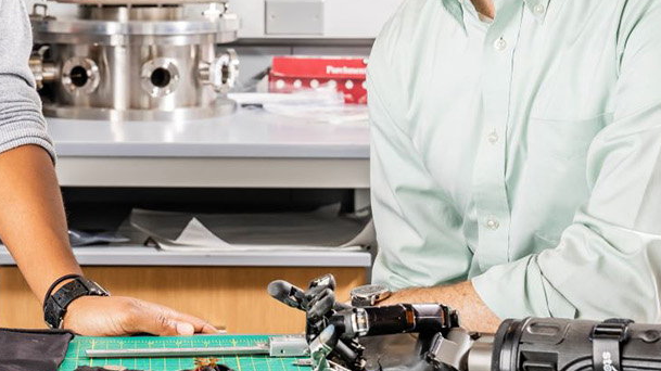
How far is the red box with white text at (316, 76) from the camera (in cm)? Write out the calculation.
Edges: (267, 76), (365, 81)
True size ≈ 21.3 cm
Apparent size = sqrt((365 - 267)^2 + (81 - 76)^2) = 98 px
Focal length ≈ 1290 px
Depth = focal length * true size / apparent size = 1290 * 21.3 / 98 = 280.4 cm
